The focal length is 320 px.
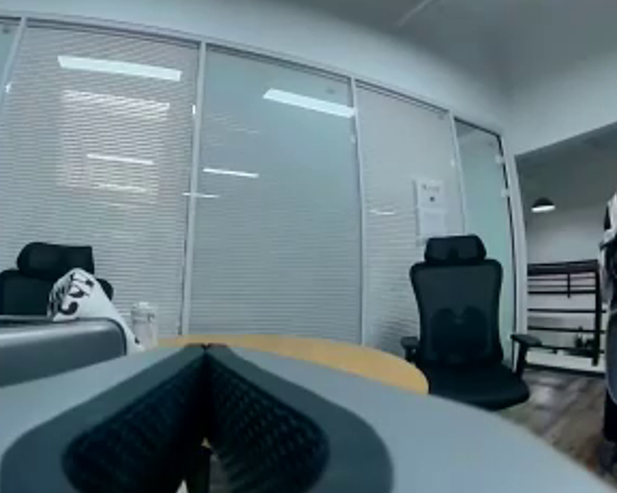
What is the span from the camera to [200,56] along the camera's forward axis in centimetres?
157.4

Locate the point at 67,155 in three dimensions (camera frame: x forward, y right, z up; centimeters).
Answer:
(120.9, -113.5, 41.6)

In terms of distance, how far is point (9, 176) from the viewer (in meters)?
1.059

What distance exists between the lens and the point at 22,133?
108.5 centimetres

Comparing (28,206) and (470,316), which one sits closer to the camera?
(28,206)

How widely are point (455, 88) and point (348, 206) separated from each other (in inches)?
69.49

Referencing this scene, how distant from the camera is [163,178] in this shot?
4.771ft

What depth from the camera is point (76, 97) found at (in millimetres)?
1224

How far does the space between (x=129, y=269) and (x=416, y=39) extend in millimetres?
2914

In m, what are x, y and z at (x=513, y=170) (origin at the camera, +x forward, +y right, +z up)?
(3.086, 2.054, 0.671)

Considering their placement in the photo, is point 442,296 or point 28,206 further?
point 442,296

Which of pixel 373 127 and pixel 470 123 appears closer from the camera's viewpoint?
pixel 373 127

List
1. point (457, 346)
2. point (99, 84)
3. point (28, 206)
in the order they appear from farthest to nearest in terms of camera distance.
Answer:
point (457, 346) → point (99, 84) → point (28, 206)

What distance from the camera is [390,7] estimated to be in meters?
2.443

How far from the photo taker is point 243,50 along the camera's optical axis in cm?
170.3

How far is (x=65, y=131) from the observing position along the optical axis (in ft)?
3.940

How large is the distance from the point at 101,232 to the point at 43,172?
1.375ft

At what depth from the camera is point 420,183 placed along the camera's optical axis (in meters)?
2.361

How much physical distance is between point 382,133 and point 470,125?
1190 mm

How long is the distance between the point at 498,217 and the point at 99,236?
3.154m

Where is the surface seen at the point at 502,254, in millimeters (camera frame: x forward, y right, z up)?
(2910, 1750, -105)

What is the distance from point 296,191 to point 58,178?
1272mm

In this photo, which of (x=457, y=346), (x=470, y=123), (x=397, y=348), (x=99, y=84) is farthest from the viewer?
(x=470, y=123)
